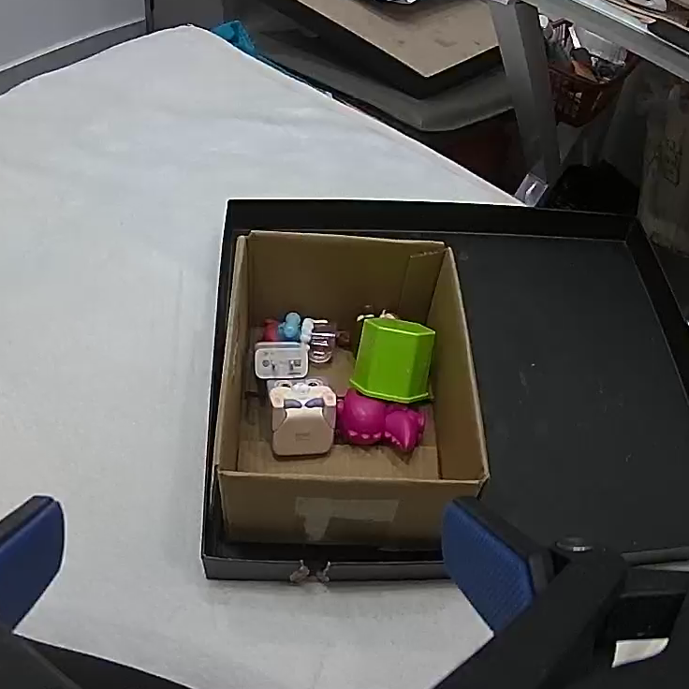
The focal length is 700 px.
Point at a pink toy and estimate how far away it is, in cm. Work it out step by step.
Pixel: (364, 419)
Edge pixels: (337, 412), (421, 438)
Apparent size = sqrt((421 - 337)^2 + (438 - 412)^2) = 88 px
Real size: about 5.8 cm
Distance from the camera = focal length * real size / apparent size = 700 * 5.8 / 88 = 46.1 cm
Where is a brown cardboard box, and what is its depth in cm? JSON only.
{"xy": [348, 495], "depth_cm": 35.7}
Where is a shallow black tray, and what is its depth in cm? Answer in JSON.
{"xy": [608, 441], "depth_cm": 47.1}
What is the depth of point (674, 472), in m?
0.452
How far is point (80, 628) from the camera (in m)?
0.380
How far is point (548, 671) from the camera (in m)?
0.064
